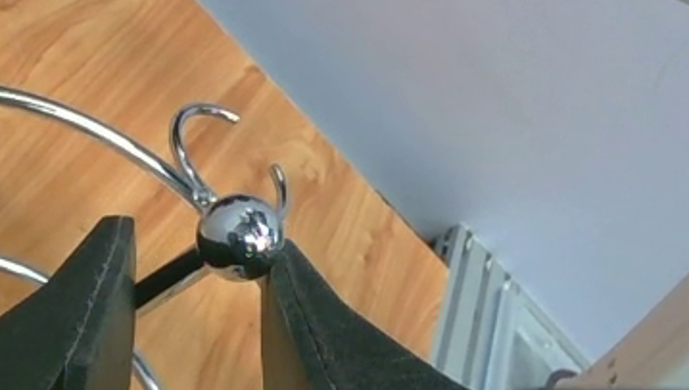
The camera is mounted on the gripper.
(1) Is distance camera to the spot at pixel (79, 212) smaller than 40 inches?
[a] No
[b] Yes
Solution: [b]
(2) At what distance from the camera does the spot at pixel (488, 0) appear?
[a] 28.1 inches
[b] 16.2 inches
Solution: [a]
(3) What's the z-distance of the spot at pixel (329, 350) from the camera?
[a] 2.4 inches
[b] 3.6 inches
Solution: [b]
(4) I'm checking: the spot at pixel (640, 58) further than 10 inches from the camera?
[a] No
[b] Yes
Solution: [b]
